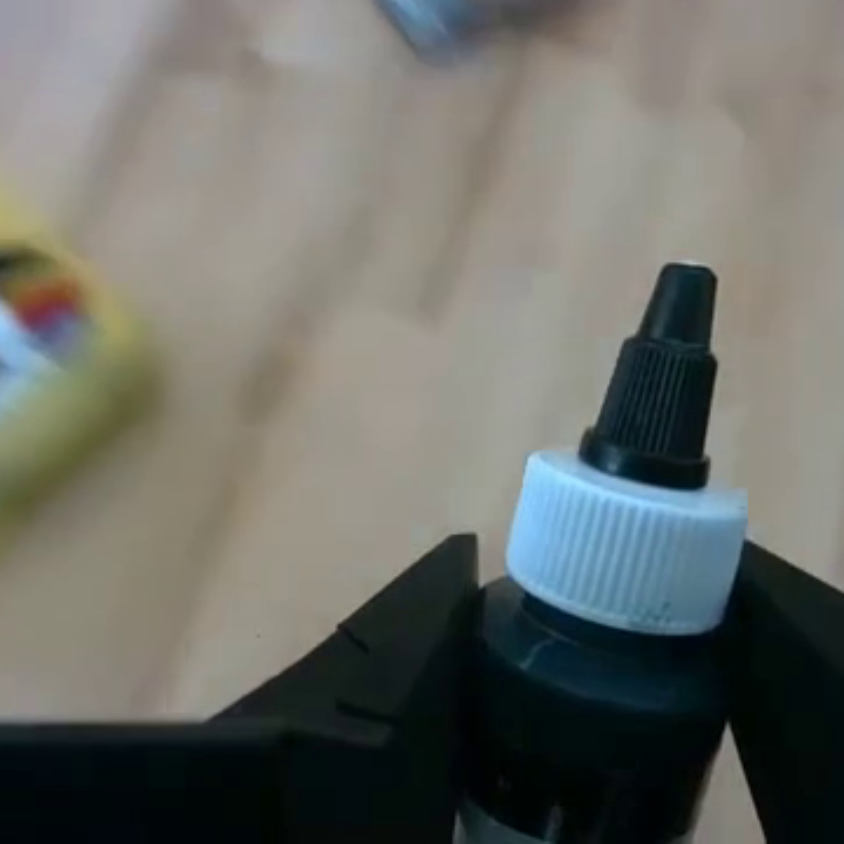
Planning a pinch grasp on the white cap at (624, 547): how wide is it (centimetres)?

1.5 cm

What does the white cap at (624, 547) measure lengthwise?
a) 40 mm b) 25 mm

b) 25 mm

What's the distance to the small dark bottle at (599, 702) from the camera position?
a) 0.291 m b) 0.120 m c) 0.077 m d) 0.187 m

c) 0.077 m

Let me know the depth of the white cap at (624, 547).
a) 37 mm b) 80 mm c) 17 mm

b) 80 mm

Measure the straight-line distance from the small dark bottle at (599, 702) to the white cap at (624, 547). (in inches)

0.6 in

